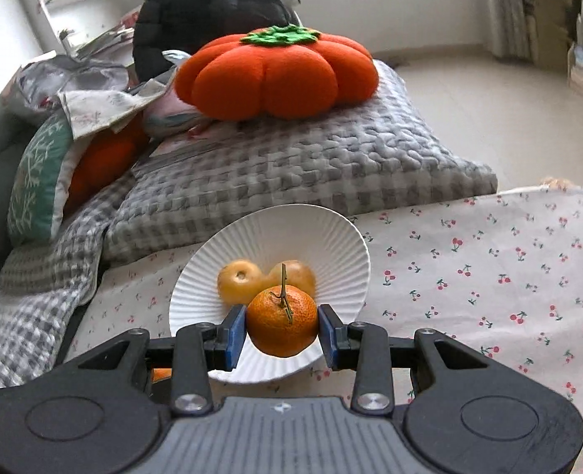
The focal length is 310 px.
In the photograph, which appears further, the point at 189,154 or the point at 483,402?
the point at 189,154

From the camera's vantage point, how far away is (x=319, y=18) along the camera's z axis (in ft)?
5.834

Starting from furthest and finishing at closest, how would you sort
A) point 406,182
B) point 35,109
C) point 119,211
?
point 35,109 > point 119,211 > point 406,182

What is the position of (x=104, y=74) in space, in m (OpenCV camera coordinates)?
(-0.638, -0.563, 0.812)

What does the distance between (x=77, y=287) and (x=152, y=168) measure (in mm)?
258

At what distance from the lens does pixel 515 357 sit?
200mm

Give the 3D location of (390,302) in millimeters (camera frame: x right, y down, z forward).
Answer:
(97, 64, 288)

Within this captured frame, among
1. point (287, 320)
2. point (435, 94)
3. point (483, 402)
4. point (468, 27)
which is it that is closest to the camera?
point (483, 402)

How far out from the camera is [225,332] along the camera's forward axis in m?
0.104

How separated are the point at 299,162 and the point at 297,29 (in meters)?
0.329

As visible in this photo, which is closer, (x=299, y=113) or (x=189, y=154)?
(x=299, y=113)

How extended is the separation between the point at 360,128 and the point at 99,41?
139.4cm

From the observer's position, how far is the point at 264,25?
31.68 inches

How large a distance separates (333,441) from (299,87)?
44.3 cm

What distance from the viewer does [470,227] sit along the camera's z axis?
311 millimetres

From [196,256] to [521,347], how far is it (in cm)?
36.1

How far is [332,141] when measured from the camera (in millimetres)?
397

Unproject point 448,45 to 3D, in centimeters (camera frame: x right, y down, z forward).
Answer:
(116.1, -139.5, 172.8)

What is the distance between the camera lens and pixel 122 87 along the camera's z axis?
84.3 centimetres

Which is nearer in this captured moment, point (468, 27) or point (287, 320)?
point (287, 320)

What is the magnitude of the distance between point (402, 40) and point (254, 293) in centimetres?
225.2

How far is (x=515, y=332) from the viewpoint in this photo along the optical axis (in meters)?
0.216

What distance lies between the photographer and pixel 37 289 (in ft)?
1.614
